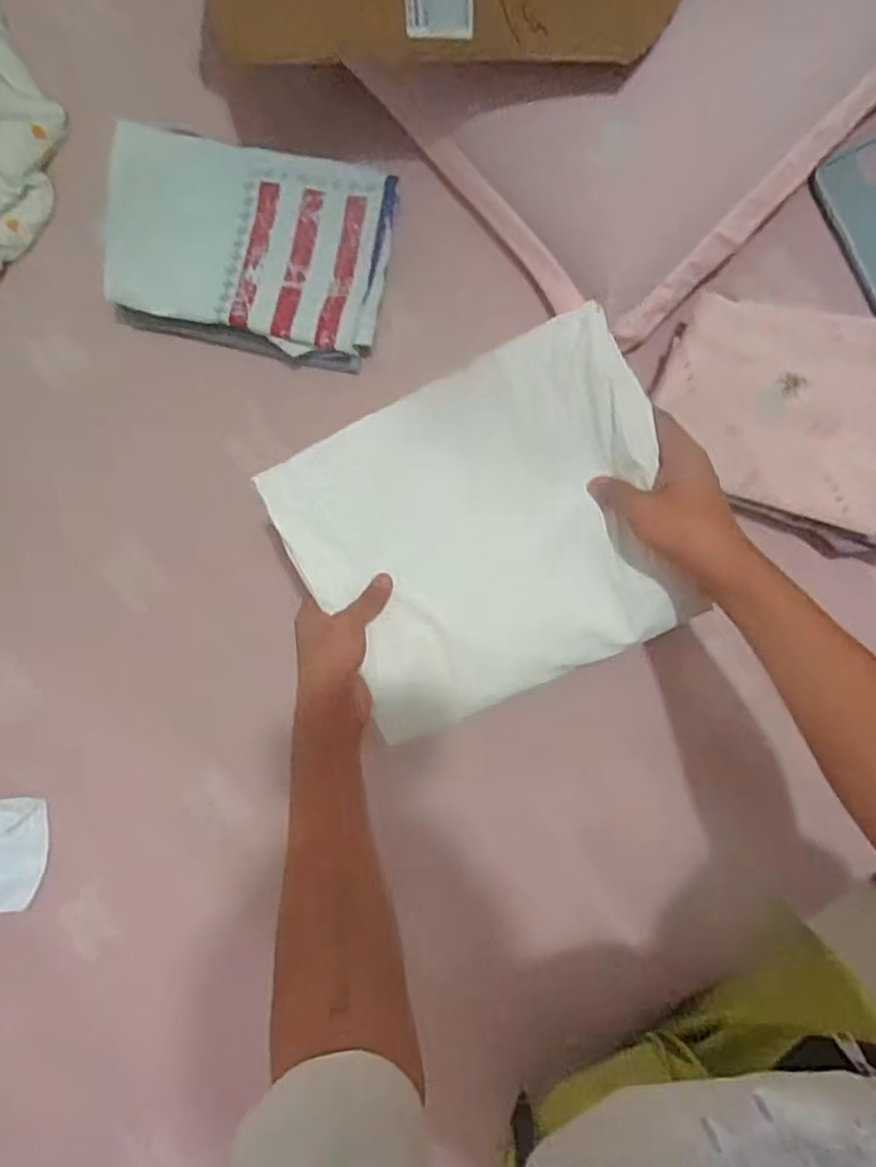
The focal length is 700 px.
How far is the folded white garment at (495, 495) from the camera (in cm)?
52.8
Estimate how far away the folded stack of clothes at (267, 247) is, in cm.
66.3
